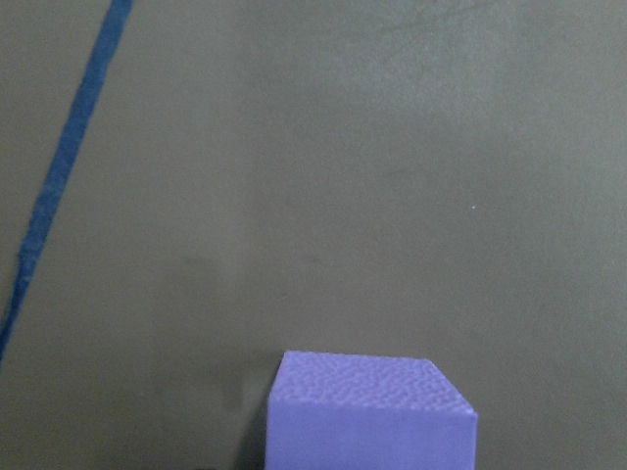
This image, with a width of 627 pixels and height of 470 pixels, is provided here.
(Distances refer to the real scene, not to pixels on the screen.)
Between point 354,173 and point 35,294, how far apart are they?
146mm

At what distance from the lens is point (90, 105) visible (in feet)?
0.642

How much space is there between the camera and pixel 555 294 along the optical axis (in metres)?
0.190

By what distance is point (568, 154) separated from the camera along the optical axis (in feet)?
0.626

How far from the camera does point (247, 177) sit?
0.634 feet

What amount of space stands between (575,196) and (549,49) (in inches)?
2.50

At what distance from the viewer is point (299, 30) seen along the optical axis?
194 mm

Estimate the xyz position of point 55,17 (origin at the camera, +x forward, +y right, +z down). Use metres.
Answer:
(0.197, -0.113, -0.095)

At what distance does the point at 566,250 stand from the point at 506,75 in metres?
0.078

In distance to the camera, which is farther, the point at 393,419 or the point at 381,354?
the point at 381,354

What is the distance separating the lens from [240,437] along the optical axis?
0.626ft

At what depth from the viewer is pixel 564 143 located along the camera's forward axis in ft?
0.627

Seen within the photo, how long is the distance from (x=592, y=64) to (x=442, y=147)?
7.3 cm

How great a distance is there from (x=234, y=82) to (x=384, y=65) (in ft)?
0.212

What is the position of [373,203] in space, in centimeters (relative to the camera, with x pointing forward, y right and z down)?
(19.2, 2.5, -1.3)

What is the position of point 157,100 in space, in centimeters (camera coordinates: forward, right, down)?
(19.5, -6.8, -5.7)

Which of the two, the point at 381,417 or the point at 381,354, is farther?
the point at 381,354

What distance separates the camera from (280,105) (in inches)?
7.63

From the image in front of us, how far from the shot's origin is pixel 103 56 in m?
0.196

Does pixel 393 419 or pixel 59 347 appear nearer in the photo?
pixel 393 419

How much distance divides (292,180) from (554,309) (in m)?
0.123
